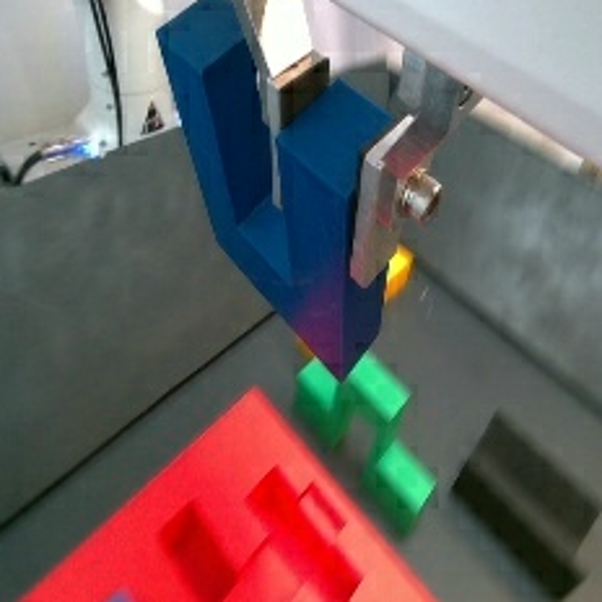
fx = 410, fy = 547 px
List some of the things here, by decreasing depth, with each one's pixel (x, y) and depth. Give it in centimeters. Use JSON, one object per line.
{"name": "yellow block", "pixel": [398, 273], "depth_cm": 58.7}
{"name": "black block", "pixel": [525, 499], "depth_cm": 43.8}
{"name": "green plastic block", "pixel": [317, 400], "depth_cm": 43.6}
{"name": "green plastic block", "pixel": [395, 478], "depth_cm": 38.9}
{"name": "green plastic block", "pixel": [372, 390], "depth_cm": 37.3}

